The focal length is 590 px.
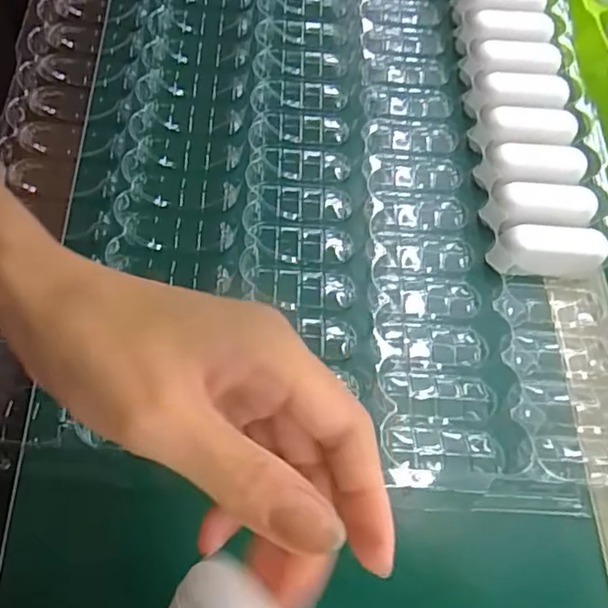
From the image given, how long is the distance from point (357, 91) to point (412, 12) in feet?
0.33

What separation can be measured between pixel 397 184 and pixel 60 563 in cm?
30.2

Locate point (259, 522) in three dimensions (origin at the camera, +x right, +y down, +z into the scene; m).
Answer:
(-0.013, 0.061, 0.165)

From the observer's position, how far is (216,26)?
0.43 m

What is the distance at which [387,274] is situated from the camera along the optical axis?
1.191ft

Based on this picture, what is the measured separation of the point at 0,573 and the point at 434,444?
0.767ft

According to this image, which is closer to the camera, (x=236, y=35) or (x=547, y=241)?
(x=547, y=241)

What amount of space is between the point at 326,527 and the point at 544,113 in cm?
34.7

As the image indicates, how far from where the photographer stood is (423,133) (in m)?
0.42

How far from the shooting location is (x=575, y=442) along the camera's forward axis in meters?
0.34

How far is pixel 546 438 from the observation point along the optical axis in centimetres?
33.6

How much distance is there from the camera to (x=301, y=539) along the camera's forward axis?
16.2 centimetres

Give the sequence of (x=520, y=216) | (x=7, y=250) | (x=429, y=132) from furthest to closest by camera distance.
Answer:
(x=429, y=132) > (x=520, y=216) > (x=7, y=250)

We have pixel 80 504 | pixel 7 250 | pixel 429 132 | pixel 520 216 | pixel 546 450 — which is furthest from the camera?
pixel 429 132

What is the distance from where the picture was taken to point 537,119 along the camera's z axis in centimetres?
40.9

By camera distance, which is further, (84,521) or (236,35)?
(236,35)

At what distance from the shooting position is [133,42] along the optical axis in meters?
0.40

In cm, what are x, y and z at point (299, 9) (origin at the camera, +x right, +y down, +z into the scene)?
(-0.6, -22.6, 45.3)

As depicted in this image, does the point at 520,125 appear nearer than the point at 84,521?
No

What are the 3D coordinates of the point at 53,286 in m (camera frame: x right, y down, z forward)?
(-0.079, -0.006, 0.177)

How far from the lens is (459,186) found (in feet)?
1.33

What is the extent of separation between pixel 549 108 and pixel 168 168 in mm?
257
